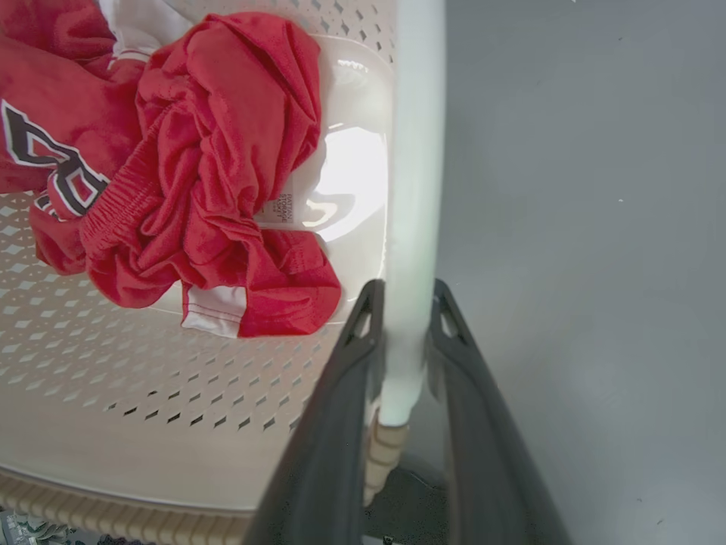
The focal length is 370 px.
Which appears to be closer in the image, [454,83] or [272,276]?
[272,276]

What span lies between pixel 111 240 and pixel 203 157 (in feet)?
0.274

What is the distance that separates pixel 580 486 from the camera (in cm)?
43.0

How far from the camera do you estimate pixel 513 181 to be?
0.399 m

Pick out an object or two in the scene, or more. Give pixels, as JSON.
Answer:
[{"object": "basket wall", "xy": [69, 363]}]

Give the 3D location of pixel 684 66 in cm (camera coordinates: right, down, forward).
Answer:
(32.3, -20.8, 33.0)

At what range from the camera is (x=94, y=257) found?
263 millimetres

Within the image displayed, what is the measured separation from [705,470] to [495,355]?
0.908ft

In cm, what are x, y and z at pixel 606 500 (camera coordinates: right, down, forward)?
(29.9, 28.2, 42.2)

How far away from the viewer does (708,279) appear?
0.357m

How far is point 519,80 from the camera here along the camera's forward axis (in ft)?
1.239

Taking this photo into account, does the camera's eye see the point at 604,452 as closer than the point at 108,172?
No

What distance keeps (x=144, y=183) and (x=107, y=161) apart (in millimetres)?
28

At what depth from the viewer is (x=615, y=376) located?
399mm

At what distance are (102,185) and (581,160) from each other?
16.85 inches

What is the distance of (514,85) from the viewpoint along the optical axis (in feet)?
1.246

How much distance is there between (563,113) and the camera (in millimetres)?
371

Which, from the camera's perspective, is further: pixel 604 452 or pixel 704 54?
pixel 604 452
